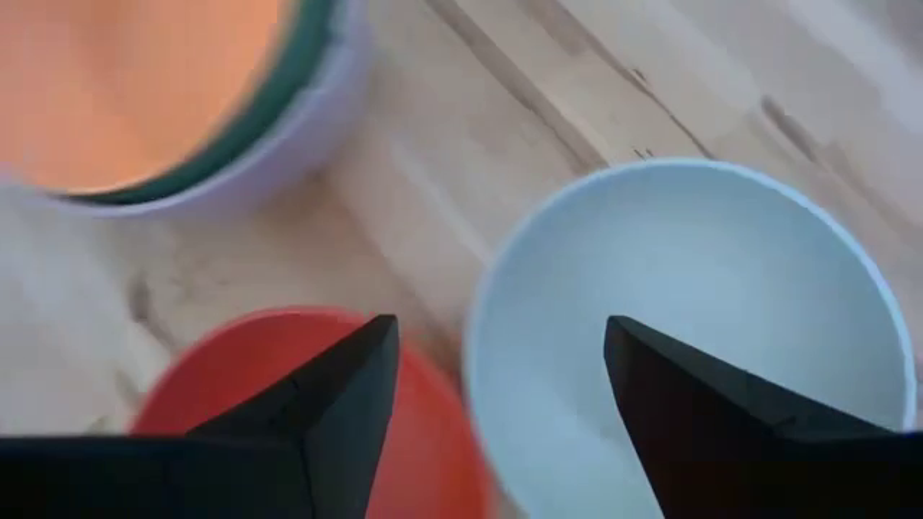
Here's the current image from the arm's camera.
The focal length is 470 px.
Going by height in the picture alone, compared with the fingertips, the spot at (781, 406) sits lower.
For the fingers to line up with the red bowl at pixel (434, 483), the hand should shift 2.4 cm to the left.
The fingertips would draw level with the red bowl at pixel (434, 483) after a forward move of 8.0 cm.
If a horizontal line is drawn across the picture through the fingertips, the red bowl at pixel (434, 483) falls below it.
